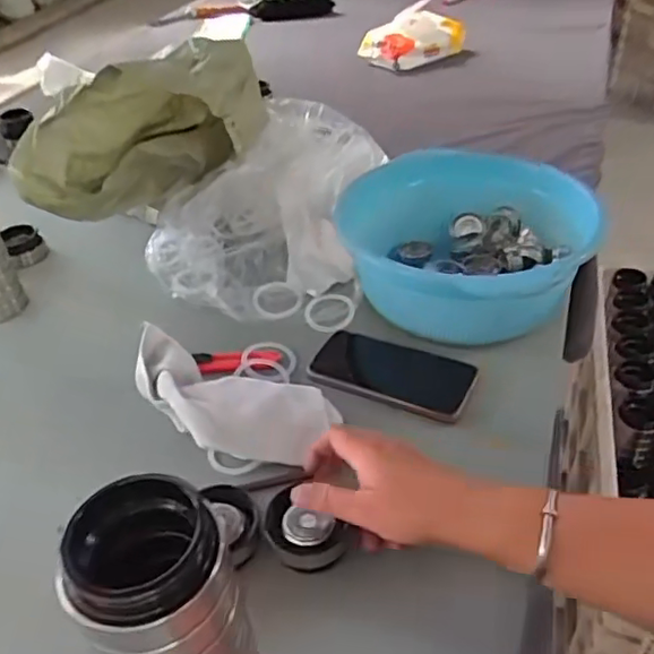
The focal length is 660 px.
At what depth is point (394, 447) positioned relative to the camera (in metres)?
0.514

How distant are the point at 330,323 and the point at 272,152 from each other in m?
0.210

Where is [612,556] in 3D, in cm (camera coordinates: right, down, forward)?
(19.1, 15.3, 44.3)

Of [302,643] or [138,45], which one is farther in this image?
[138,45]

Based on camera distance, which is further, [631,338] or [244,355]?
[631,338]

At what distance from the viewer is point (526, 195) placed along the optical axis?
817 mm

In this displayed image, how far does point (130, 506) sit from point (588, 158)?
96.0 centimetres

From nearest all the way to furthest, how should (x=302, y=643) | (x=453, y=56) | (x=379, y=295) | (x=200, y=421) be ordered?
(x=302, y=643), (x=200, y=421), (x=379, y=295), (x=453, y=56)

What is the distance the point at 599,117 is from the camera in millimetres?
1120

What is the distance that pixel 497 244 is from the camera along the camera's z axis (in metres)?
0.811

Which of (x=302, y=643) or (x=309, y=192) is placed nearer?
(x=302, y=643)

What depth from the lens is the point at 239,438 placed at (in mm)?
588

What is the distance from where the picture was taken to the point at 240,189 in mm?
900

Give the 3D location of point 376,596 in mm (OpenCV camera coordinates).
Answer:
(37, 205, 503)

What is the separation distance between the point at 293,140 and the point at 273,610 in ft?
1.877

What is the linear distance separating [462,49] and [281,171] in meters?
0.892

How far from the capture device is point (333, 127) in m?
0.920

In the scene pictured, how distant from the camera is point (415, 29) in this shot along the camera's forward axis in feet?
4.678

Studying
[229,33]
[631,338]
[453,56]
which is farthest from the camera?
[229,33]

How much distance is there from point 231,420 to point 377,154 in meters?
0.434

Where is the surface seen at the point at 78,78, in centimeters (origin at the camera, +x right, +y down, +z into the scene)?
(-55.3, -55.3, 147.5)

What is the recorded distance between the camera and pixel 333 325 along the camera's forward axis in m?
0.761

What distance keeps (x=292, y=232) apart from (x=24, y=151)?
32.8 cm
